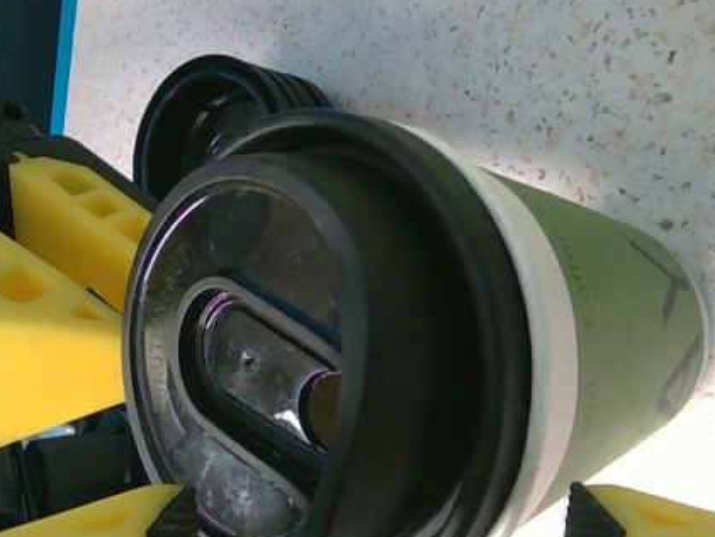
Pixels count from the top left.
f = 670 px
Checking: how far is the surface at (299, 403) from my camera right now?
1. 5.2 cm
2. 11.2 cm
2. 11.2 cm
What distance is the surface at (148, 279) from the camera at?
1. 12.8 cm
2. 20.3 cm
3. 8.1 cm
1. 12.8 cm
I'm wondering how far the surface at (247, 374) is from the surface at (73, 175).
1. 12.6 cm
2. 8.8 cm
2. 8.8 cm
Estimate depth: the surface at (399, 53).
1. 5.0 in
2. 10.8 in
2. 10.8 in
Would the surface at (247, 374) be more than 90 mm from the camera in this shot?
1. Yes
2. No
1. Yes
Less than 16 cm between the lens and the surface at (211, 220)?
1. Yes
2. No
1. Yes
